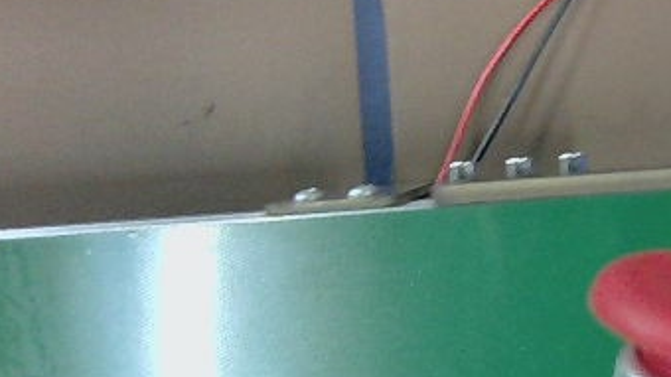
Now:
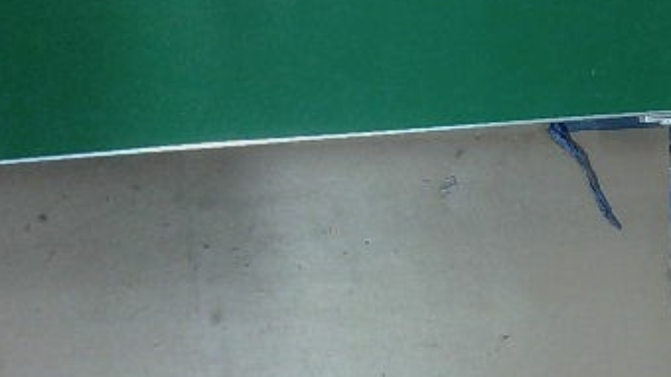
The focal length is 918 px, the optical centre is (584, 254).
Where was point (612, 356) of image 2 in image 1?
out of view
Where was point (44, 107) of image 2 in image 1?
out of view
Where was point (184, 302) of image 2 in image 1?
out of view
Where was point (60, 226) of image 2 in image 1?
out of view
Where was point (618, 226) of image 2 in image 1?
out of view
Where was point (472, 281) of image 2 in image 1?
out of view
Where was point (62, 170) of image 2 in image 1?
out of view
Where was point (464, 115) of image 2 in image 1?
out of view
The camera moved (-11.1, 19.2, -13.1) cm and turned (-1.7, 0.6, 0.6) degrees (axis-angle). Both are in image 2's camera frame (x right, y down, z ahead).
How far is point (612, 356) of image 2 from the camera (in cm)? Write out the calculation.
Match in image 1: out of view, so can't triangulate
Depth ≈ 48.3 cm
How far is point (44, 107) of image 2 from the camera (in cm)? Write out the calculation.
Match in image 1: out of view, so can't triangulate
Depth ≈ 40.0 cm
